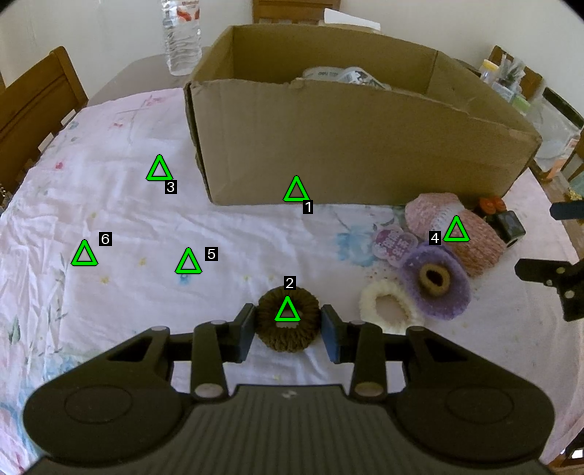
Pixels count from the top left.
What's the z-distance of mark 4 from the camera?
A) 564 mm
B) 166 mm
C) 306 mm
B) 166 mm
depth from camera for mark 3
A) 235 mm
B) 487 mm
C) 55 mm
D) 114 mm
A) 235 mm
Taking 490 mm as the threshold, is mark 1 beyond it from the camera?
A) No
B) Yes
A) No
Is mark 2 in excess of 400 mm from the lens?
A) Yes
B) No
B) No
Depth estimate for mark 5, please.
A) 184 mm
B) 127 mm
A) 184 mm
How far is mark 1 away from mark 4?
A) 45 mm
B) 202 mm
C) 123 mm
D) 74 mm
C) 123 mm
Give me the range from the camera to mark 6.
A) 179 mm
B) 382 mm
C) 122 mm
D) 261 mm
A) 179 mm
